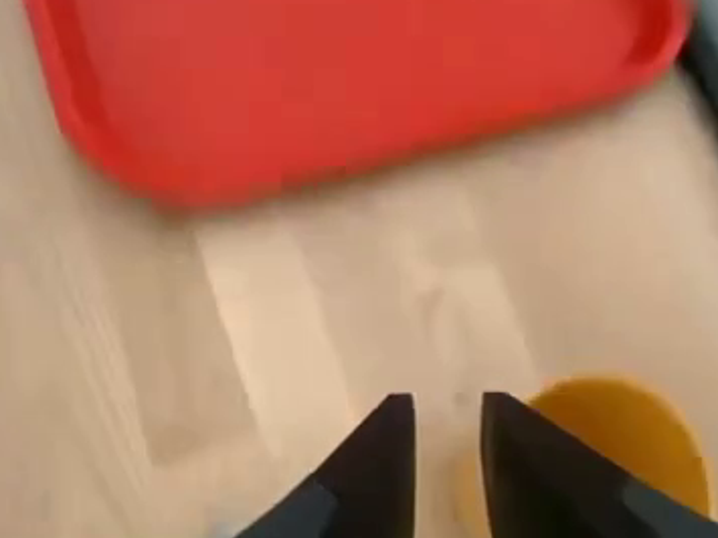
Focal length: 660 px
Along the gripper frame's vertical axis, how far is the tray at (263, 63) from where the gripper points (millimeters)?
Shift 55 mm up.
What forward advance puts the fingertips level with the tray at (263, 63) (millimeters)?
That'd be 267 mm.
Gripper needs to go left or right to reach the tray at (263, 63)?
The tray at (263, 63)? left.
